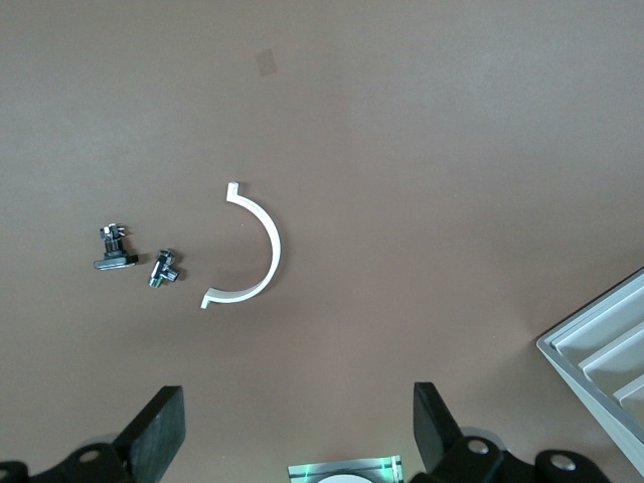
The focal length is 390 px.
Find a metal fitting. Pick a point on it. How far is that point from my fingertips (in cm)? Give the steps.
Where the fingertips would meet: at (300, 393), depth: about 16.4 cm
Metal fitting: at (162, 272), depth: about 57.6 cm
Forward = object depth - fingertip depth = 57.6 - 16.4 = 41.2 cm
Right of the fingertips: about -23.1 cm
Down from the fingertips: about -2.3 cm
Distance = sqrt(forward^2 + right^2 + down^2) = sqrt(41.2^2 + (-23.1)^2 + (-2.3)^2) = 47.3 cm
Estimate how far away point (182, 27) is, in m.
0.510
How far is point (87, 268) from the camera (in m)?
0.596
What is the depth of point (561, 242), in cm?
55.2
